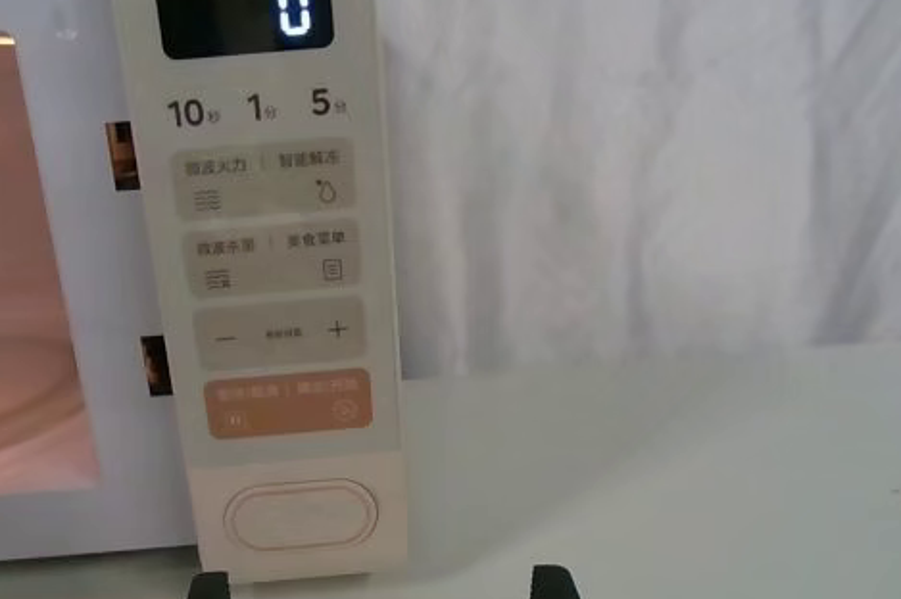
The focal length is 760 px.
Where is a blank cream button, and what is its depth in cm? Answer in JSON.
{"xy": [302, 515], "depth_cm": 28.3}
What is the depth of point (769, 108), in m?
0.54
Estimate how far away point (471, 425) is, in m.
0.44
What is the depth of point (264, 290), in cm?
25.4
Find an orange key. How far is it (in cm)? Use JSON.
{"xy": [291, 407], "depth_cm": 26.8}
